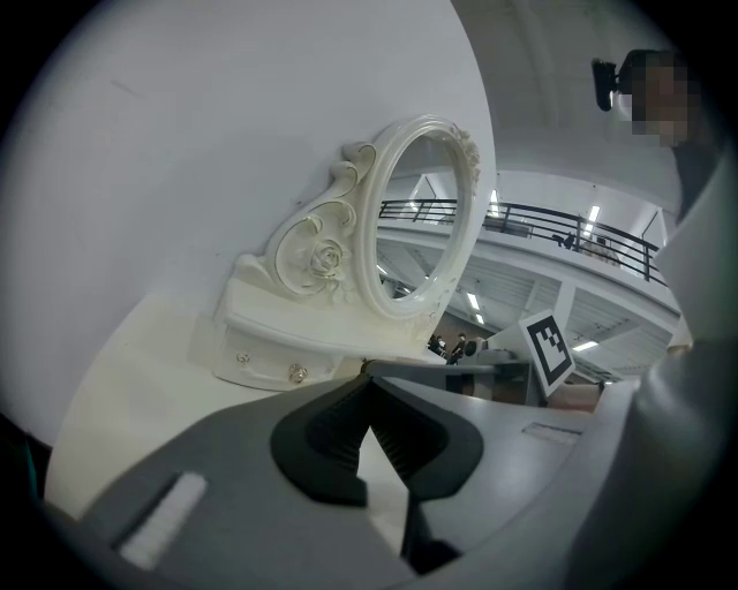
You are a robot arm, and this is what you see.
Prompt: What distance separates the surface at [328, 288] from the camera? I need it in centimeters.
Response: 34 cm.

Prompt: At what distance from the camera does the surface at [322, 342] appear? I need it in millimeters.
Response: 202 mm.

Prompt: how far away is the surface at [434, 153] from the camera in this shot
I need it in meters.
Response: 0.48 m.

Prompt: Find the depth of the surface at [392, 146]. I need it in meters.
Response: 0.30 m.

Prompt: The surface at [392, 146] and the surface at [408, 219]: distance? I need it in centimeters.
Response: 398 cm.

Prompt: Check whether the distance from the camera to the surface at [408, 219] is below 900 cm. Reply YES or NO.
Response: YES.

